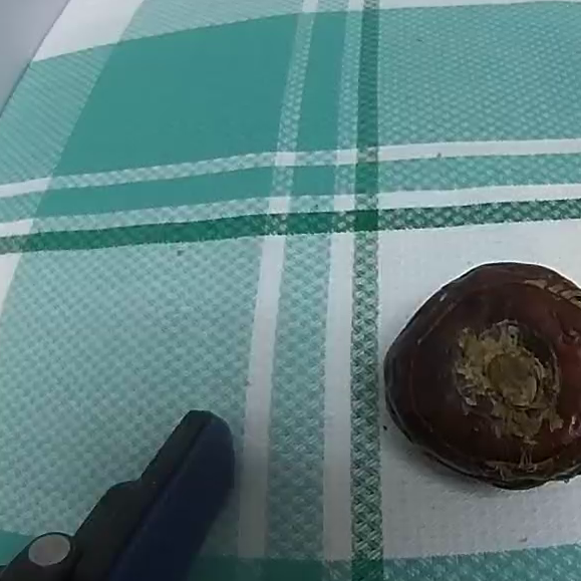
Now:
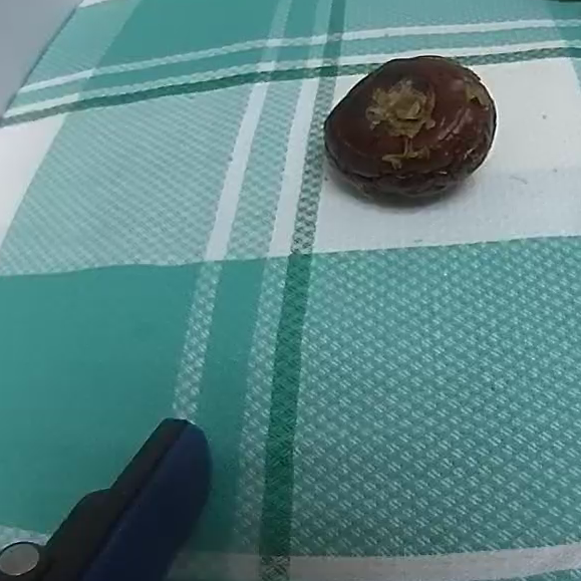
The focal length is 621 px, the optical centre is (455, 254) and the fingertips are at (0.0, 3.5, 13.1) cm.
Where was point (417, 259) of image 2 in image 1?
[524, 567]
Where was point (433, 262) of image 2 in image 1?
[544, 566]
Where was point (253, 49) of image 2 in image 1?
[257, 169]
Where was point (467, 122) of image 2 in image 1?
out of view
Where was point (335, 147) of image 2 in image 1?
[406, 417]
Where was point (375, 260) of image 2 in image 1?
[469, 570]
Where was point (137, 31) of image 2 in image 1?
[105, 112]
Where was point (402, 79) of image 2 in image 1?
[502, 321]
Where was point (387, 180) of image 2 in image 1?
[489, 480]
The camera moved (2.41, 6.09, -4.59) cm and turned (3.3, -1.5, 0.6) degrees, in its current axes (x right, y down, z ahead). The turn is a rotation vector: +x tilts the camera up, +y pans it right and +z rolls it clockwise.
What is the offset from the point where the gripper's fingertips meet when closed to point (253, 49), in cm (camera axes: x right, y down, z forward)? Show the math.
In image 1: (257, 169)
Lens distortion: too large to triangulate
Depth: about 20.6 cm
Right of the camera: about -7.3 cm
Down from the camera: about -7.3 cm
Offset = (right, down, depth) - fingertips = (-7.3, -7.3, 20.6) - (0.0, 3.5, 13.1) = (-7.3, -10.8, 7.5) cm
Between the fingers? no
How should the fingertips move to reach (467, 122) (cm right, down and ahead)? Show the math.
In image 1: out of view, so can't triangulate
Depth: about 14.0 cm
Right of the camera = (x - centre x) * depth / focal length = (467 - 455) * 14.0 / 621 = 0.3 cm
Down from the camera = (y - centre y) * depth / focal length = (122 - 254) * 14.0 / 621 = -3.0 cm
Offset = (right, down, depth) - fingertips = (0.3, -3.0, 14.0) - (0.0, 3.5, 13.1) = (0.3, -6.5, 0.9) cm
Between the fingers? no
